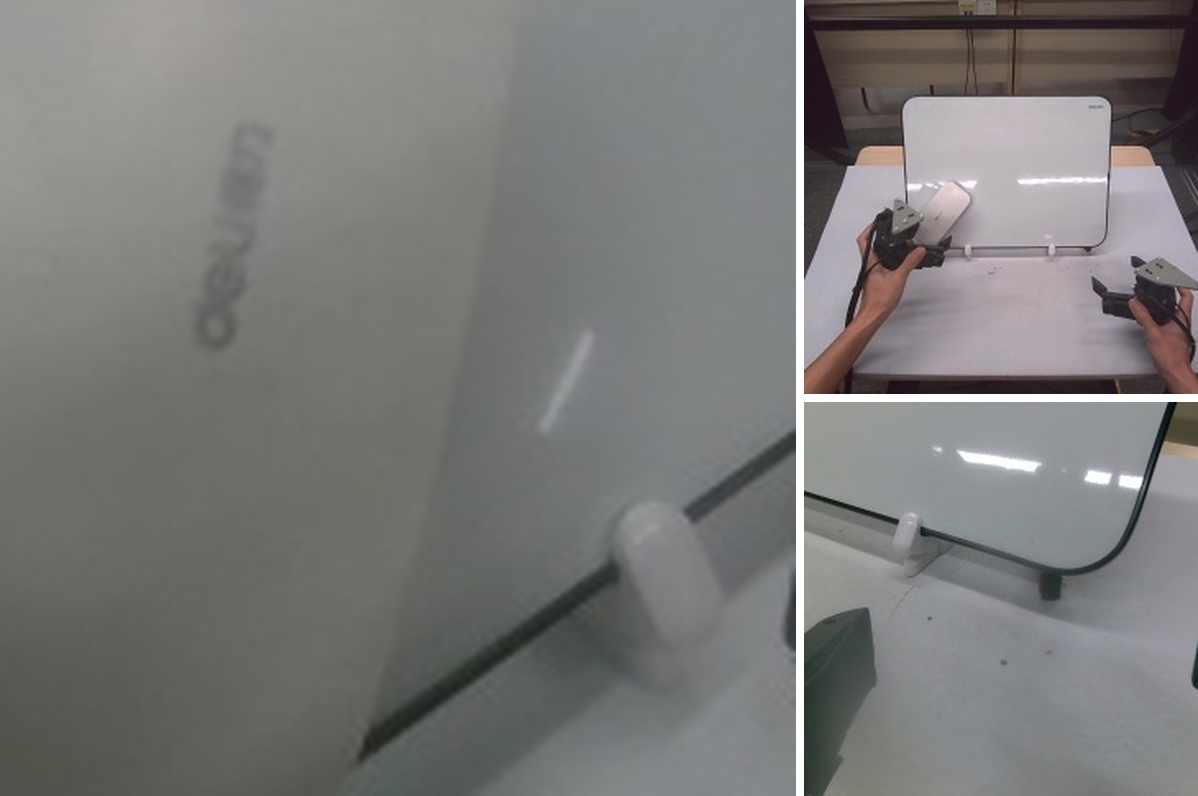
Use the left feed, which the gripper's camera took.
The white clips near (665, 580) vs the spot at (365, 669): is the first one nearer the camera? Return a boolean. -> False
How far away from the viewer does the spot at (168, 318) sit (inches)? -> 4 inches.
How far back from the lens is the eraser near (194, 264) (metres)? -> 0.11 metres.
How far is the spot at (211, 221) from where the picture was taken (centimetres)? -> 11 centimetres.
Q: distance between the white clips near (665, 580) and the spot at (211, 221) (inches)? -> 4 inches.
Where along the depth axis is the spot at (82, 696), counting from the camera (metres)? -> 0.11 metres.
